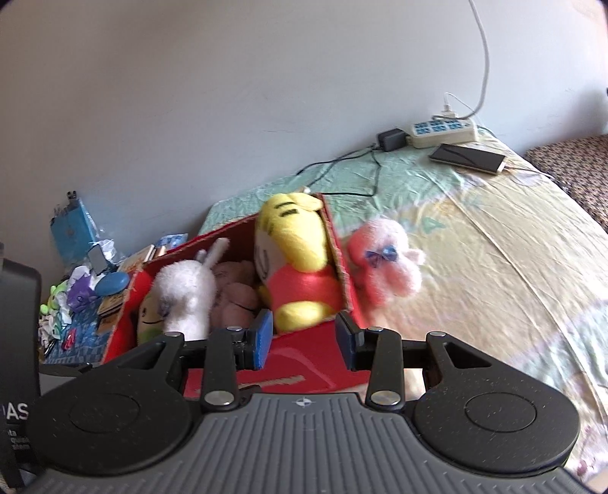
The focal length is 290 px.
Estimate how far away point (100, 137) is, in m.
0.630
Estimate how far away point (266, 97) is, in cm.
61.9
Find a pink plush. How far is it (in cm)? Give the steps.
Pixel: (384, 266)
Edge pixels: (370, 220), (401, 297)
Apparent size = sqrt((401 - 370)^2 + (297 - 220)^2) = 83 px
Real size ≈ 10.4 cm
Depth = focal length * real size / apparent size = 290 * 10.4 / 83 = 36.3 cm
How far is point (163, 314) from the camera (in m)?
0.276
